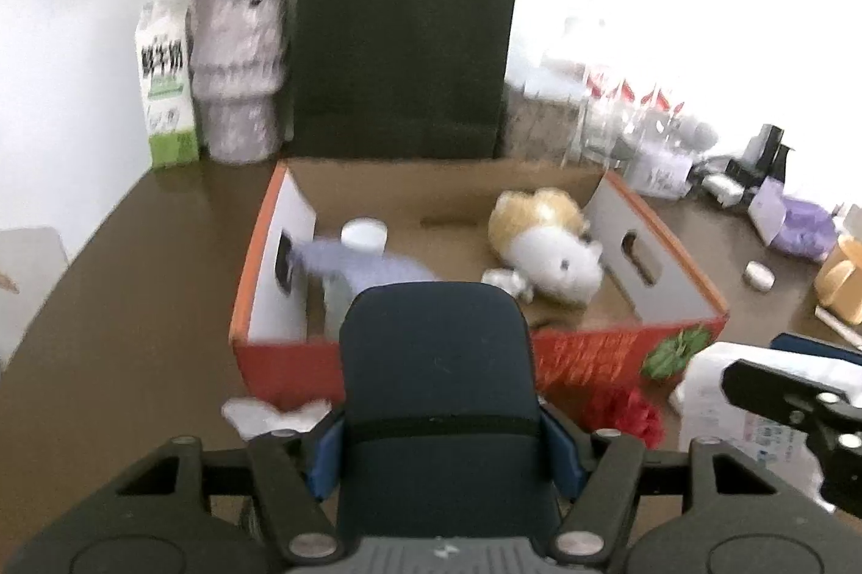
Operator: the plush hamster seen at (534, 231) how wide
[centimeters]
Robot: 11.8 centimeters
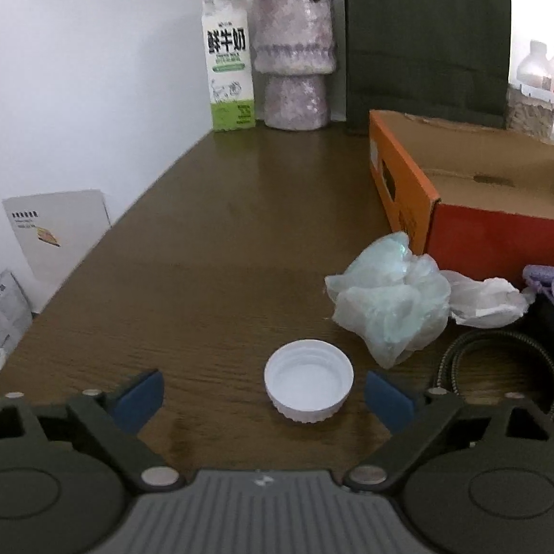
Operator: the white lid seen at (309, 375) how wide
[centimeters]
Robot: 4.1 centimeters
